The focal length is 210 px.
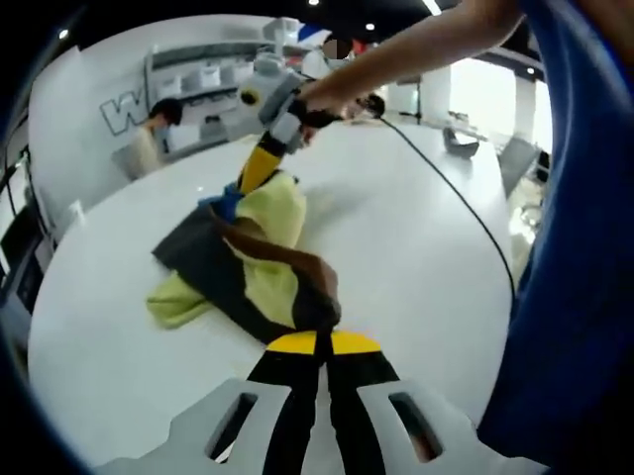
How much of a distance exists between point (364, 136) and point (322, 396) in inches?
38.16

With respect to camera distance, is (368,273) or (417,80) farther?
(417,80)

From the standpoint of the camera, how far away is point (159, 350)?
12.6 cm

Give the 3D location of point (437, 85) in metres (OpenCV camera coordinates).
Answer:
(2.947, -3.890, 3.733)

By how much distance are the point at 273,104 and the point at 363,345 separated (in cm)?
27.4

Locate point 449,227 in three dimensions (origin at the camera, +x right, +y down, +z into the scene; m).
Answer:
(0.180, -0.015, 0.260)

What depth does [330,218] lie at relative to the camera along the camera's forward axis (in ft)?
0.94

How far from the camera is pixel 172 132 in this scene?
1551mm

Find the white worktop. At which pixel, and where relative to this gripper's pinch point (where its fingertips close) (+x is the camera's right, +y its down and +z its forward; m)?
(416, 257), offset (0.107, -0.028, 0.091)

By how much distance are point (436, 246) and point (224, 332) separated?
24.2 cm

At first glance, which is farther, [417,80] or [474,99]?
[474,99]

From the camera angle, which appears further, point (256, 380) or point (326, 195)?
point (326, 195)

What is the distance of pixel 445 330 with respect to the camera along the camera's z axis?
0.14 metres

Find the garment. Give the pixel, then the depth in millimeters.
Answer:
[253, 262], 151 millimeters

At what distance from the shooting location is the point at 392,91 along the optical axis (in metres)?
4.22

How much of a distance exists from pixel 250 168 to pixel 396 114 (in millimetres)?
2193

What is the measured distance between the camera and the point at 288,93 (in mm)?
219

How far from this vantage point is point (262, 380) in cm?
6.1

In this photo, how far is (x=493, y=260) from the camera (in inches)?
7.77
